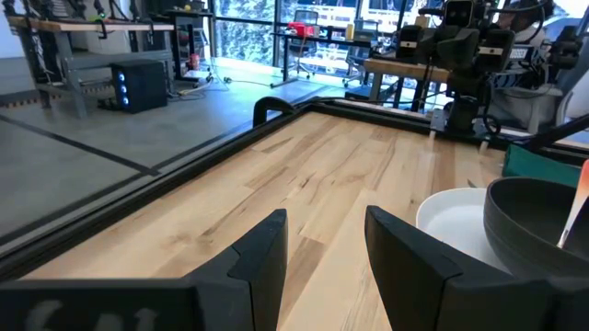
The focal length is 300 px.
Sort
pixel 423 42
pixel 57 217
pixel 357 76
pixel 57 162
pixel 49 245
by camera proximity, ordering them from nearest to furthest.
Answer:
pixel 49 245, pixel 423 42, pixel 57 217, pixel 57 162, pixel 357 76

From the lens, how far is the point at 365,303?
0.885 feet

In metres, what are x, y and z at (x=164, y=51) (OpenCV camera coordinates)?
(-1.576, -1.394, 3.502)

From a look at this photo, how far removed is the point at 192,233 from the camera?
33.2 centimetres

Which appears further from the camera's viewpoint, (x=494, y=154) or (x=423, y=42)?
(x=494, y=154)

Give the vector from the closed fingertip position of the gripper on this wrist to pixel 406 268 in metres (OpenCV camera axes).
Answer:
(0.017, 0.005, -0.036)

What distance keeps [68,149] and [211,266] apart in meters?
2.875

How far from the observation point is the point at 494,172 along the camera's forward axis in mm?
539

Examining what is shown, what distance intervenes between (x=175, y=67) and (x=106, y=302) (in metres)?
4.526

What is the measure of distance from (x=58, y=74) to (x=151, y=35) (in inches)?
40.94

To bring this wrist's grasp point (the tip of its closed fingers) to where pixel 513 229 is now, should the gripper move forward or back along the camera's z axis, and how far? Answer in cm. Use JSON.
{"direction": "forward", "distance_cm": 15.1}

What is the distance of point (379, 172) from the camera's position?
0.506 meters

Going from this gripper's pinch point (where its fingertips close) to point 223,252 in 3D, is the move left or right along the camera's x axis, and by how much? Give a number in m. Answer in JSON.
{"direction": "left", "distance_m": 0.028}

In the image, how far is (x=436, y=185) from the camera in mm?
480

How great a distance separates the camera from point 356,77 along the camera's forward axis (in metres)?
4.590

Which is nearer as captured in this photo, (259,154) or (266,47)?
(259,154)

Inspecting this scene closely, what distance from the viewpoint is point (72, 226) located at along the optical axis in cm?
30.9

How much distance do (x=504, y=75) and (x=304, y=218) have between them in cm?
60.8

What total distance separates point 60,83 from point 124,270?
145.53 inches

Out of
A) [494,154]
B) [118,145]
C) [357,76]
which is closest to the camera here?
[494,154]

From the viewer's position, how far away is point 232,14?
4818mm

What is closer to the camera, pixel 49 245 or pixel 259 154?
pixel 49 245

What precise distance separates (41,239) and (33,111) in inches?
142.98

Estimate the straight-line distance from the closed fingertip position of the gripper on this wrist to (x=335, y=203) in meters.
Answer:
0.306

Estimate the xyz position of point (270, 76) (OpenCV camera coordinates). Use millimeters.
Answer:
(-464, -1556, 5036)

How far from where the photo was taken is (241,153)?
0.531m

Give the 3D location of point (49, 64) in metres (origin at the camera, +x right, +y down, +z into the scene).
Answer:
(-2.488, -1.043, 2.956)
